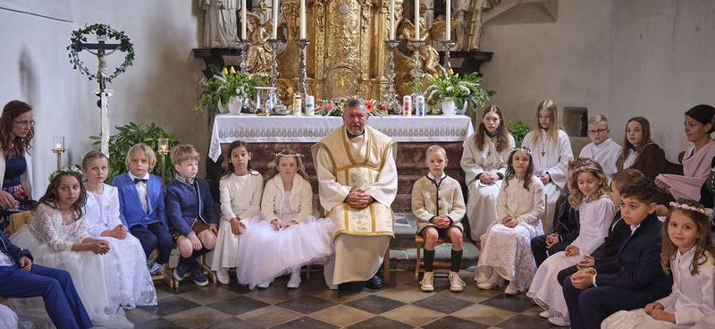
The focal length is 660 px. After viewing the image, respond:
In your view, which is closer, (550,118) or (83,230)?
(83,230)

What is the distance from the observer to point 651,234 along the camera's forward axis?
13.1 ft

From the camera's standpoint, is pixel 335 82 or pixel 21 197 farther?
pixel 335 82

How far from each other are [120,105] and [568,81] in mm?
5972

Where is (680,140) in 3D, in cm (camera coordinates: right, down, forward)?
(349, -26, 712)

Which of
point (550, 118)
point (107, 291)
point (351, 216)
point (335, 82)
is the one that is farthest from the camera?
point (335, 82)

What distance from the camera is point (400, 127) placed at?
750 cm

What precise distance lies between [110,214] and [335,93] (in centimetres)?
385

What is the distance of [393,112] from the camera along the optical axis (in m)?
7.95

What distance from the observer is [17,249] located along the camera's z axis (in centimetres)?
431

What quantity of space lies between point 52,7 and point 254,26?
230 cm

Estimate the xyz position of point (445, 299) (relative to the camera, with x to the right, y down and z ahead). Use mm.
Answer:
(726, 1109, 5441)

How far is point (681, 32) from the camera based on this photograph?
7.20 m

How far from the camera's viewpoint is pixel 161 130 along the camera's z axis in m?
8.19

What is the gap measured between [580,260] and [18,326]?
12.8 feet

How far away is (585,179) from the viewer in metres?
4.82

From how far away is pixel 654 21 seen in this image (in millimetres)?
7684

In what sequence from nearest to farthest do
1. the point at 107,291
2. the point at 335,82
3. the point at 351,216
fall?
1. the point at 107,291
2. the point at 351,216
3. the point at 335,82

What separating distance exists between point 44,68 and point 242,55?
2.16 metres

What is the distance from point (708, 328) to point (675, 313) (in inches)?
7.2

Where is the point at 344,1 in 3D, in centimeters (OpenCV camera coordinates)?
(-16, -204, 825)

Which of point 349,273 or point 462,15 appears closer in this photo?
point 349,273

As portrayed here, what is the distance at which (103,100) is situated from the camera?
7.07m
